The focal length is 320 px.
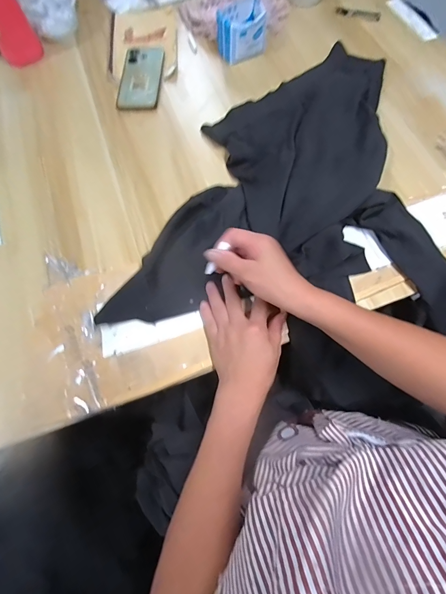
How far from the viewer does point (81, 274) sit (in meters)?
0.481

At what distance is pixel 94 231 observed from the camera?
514 millimetres

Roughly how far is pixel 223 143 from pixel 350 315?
0.384m

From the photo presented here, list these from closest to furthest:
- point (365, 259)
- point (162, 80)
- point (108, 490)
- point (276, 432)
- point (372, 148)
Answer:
1. point (276, 432)
2. point (365, 259)
3. point (372, 148)
4. point (162, 80)
5. point (108, 490)

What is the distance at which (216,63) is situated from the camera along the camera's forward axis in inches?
26.86

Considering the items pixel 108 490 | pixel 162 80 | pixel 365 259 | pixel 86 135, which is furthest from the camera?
pixel 108 490

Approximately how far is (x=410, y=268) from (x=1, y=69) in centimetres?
89.2

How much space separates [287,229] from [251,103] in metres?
0.324

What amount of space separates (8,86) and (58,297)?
0.519m

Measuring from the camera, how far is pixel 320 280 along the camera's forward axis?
17.86 inches

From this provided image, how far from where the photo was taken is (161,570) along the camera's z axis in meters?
0.317

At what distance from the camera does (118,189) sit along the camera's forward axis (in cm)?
55.0

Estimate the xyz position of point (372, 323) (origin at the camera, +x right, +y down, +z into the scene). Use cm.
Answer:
(16.4, 3.0, 35.6)

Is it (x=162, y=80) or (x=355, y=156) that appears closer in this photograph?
(x=355, y=156)

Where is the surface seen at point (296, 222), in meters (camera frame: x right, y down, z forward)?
(0.101, -0.102, 0.446)

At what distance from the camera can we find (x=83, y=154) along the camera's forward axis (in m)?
0.571

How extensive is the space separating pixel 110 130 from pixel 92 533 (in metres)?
0.803

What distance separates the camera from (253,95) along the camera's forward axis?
0.619m

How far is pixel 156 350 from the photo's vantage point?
428 mm

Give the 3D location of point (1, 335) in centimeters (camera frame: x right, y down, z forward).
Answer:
(-30.5, 5.3, 44.7)

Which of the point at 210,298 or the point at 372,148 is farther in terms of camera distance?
the point at 372,148

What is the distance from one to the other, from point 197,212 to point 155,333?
0.638 feet

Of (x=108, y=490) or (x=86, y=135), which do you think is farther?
(x=108, y=490)
